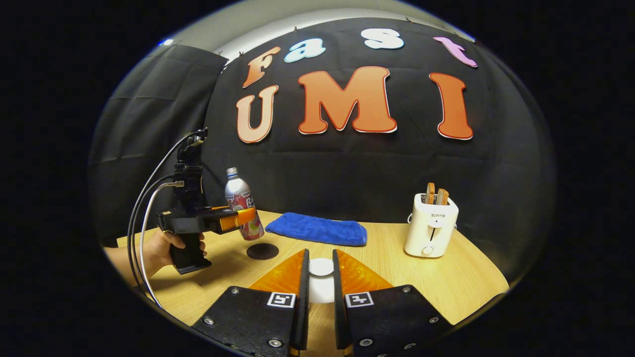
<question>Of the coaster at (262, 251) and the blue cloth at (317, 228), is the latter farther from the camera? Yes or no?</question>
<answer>yes</answer>
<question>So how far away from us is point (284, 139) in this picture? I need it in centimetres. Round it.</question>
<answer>64 cm or so.</answer>
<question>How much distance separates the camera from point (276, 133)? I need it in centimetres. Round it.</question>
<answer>Its depth is about 66 cm.</answer>
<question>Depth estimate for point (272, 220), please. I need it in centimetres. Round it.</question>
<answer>Looks like 64 cm.</answer>
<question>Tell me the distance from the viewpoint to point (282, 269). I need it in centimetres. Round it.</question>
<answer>The depth is 11 cm.</answer>
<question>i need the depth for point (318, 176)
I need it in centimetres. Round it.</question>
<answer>About 62 cm from the camera.</answer>
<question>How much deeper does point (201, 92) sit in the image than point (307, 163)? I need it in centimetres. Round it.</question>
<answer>About 15 cm further away.</answer>
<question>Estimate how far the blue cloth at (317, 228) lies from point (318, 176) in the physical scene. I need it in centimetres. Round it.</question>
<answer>The distance is about 23 cm.</answer>
